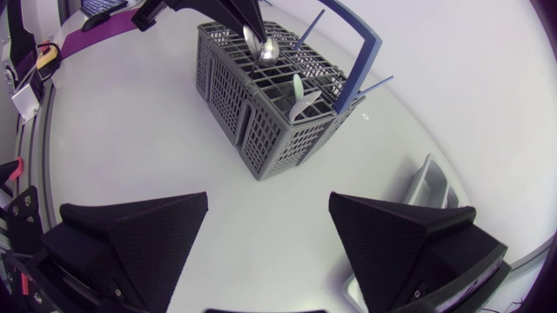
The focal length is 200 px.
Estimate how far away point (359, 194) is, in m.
0.294
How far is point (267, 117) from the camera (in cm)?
18.5
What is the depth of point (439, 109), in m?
0.465
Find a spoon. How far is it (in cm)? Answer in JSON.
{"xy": [308, 99], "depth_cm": 14.7}
